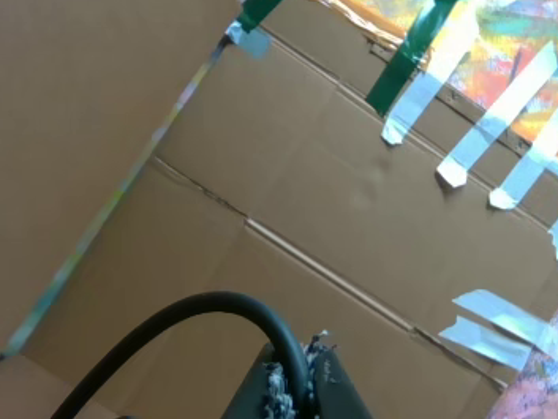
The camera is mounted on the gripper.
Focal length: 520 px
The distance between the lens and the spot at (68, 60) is 47.7 cm.
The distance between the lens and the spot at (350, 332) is 97.3 cm.
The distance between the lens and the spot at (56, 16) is 41.8 cm.
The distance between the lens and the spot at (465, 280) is 96.2 cm.
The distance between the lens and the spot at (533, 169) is 94.4 cm.
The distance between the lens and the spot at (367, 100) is 93.8 cm.
